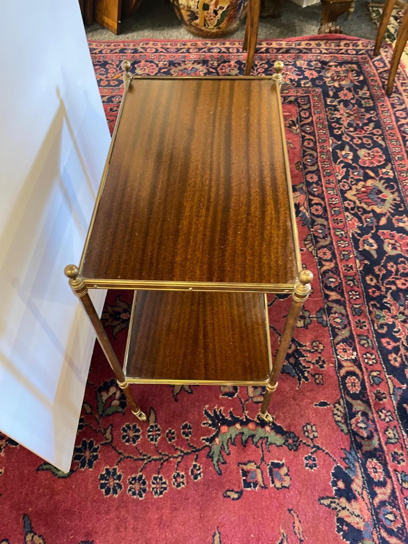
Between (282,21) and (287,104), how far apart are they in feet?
2.57

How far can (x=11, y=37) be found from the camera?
611mm

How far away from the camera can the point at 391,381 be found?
100 cm

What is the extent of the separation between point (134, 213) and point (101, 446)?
57 centimetres

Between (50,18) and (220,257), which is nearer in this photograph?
(220,257)

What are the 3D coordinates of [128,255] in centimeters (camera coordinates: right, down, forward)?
(-12, -3, 63)

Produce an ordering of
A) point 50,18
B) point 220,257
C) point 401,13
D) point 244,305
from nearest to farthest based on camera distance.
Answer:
point 220,257 → point 50,18 → point 244,305 → point 401,13

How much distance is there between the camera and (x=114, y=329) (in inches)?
42.6

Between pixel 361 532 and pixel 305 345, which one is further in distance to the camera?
pixel 305 345

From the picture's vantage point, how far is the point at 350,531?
0.81 metres

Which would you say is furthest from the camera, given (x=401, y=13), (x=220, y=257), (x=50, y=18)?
(x=401, y=13)

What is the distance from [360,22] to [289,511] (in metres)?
2.34

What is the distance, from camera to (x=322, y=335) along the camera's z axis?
108 cm

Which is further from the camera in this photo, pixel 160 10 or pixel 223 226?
pixel 160 10

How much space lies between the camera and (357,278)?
1.18 m

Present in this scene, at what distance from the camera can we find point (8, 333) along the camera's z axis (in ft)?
2.01

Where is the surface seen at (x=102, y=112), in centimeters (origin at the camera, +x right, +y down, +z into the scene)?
(-30, -47, 114)

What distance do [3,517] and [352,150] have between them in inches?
62.0

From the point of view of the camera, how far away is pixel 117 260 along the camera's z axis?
0.62 m

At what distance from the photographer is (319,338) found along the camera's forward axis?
107 cm

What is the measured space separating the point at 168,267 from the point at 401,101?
5.13 feet

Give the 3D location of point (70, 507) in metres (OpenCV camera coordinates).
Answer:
(-0.29, 0.51, 0.84)

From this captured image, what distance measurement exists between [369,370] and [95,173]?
900 mm
